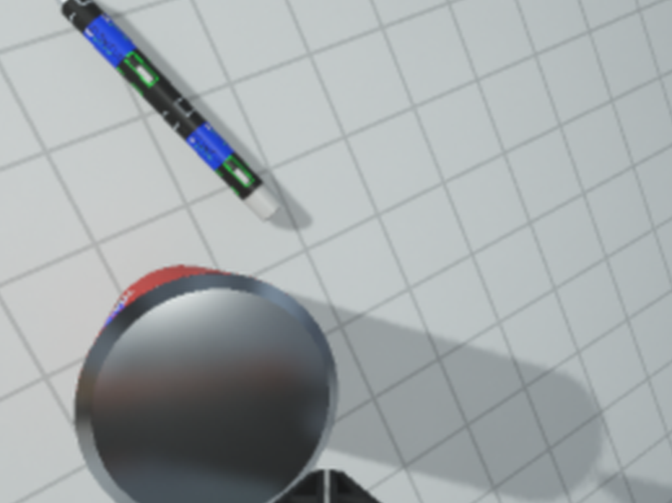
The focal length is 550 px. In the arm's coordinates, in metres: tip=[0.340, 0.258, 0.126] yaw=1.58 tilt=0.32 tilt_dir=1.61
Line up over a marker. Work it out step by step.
Marker: at (162, 94)
Spot straight below the gripper: (245, 381)
Gap right in the picture ≈ -0.037 m
Gap up in the picture ≈ 0.128 m
Picture right, in the arm's axes = (cos(yaw), sin(yaw)) = (cos(1.58), sin(1.58)) = (-0.009, 1.000)
Picture up, in the arm's axes = (-sin(yaw), cos(yaw)) = (-1.000, -0.009)
Move = gap right * picture right + gap up * picture up = -0.037 * (-0.009, 1.000) + 0.128 * (-1.000, -0.009) = (-0.128, -0.038) m
Target = tip + move = (0.340, 0.258) + (-0.128, -0.038) = (0.212, 0.220) m
Length of the move = sqrt((-0.128)^2 + (-0.038)^2) = 0.134 m
Lined up before moving (within 0.02 m)? 0.134 >= 0.02, so no
